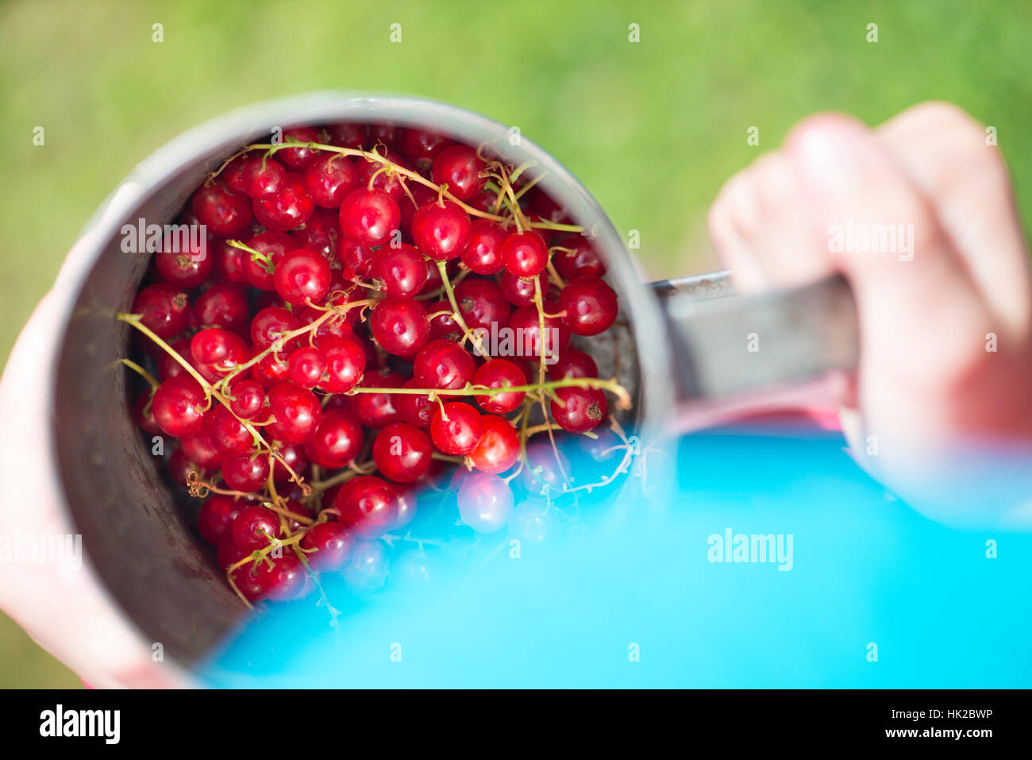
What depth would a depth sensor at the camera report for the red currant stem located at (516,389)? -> 18.1 cm
